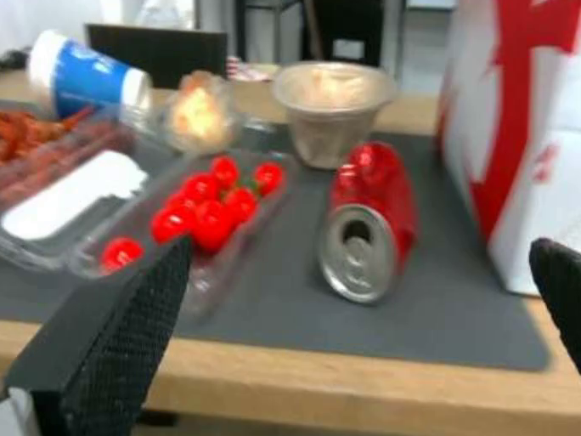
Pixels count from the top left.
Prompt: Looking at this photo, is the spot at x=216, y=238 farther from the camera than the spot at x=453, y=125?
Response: No

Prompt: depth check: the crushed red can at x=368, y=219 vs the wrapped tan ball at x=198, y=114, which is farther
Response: The wrapped tan ball, by depth.

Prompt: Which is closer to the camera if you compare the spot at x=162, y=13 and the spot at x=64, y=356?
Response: The closer one is the spot at x=64, y=356.

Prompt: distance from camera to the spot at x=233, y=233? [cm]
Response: 32.3 centimetres.

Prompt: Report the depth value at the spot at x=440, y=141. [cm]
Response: Around 50.0 centimetres.

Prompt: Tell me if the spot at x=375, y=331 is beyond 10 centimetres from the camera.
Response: Yes

